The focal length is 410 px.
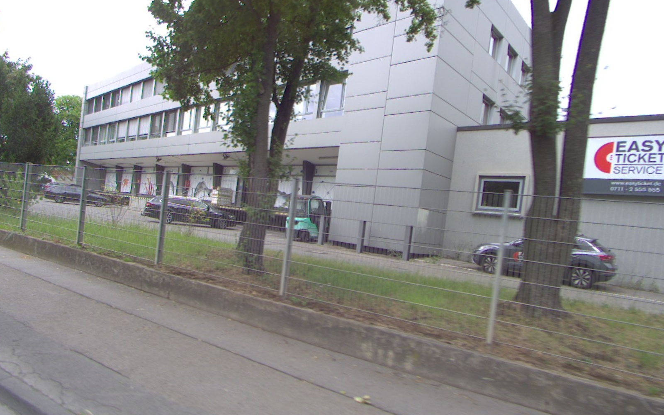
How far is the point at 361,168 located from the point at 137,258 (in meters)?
12.4

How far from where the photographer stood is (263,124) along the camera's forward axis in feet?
20.3

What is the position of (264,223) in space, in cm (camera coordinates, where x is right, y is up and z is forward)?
(-102, -23, 610)

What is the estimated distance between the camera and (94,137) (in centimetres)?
4411

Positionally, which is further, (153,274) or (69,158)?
(69,158)

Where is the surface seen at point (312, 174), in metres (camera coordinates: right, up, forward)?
(-1.21, 1.86, 24.70)

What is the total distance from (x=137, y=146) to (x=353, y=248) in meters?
25.5

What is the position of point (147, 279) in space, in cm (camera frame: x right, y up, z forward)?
(-293, -109, 627)

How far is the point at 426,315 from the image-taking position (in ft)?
16.6

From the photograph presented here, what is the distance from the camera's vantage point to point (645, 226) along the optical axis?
13.8 metres

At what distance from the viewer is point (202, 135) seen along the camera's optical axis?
28251 millimetres

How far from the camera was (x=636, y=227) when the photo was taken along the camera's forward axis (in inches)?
549

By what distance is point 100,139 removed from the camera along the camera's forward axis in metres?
42.5

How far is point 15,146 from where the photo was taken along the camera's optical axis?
42.8 feet

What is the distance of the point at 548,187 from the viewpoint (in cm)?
496

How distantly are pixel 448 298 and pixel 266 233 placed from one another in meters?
2.87

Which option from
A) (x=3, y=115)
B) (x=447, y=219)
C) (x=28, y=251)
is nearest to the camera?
(x=28, y=251)

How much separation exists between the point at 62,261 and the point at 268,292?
485 centimetres

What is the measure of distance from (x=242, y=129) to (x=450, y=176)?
13.4 metres

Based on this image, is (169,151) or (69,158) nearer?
(169,151)

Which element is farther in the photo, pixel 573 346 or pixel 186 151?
pixel 186 151

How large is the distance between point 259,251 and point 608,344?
14.4 feet

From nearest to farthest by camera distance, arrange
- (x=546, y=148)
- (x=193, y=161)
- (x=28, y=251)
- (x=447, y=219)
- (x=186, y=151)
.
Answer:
(x=546, y=148)
(x=28, y=251)
(x=447, y=219)
(x=186, y=151)
(x=193, y=161)
